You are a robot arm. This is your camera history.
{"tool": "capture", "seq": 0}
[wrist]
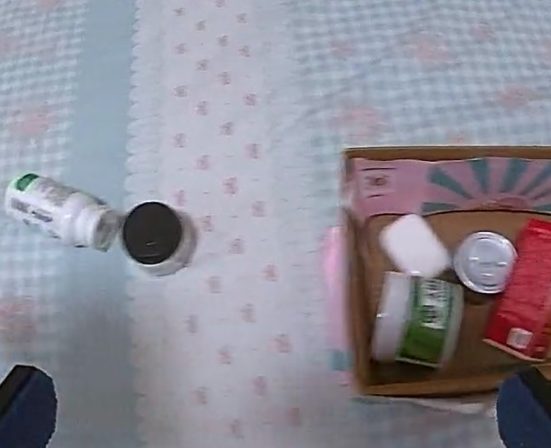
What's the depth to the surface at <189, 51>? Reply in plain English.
0.542 metres from the camera.
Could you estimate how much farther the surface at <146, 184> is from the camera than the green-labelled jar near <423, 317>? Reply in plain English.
By about 0.139 metres.
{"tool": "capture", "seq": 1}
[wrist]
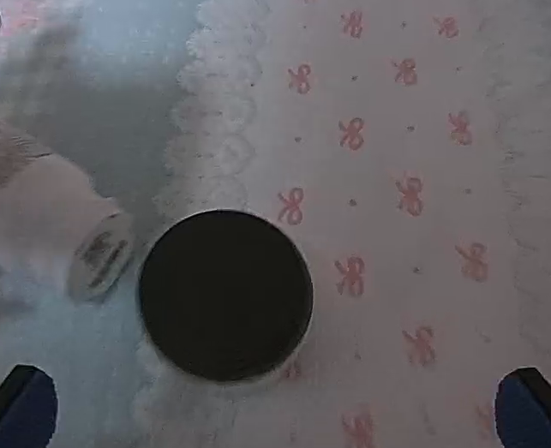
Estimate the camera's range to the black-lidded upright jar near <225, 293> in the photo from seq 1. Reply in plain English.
I'd estimate 0.152 metres.
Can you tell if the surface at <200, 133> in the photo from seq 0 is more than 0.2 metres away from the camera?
yes
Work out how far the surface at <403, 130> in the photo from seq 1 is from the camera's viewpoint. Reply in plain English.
About 0.216 metres from the camera.
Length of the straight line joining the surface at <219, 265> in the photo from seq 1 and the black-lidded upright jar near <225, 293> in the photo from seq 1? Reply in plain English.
My estimate is 0.009 metres.
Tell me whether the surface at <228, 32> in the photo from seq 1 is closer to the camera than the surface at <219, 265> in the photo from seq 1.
no
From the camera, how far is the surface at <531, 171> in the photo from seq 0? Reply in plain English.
The camera is 0.379 metres from the surface at <531, 171> in the photo from seq 0.
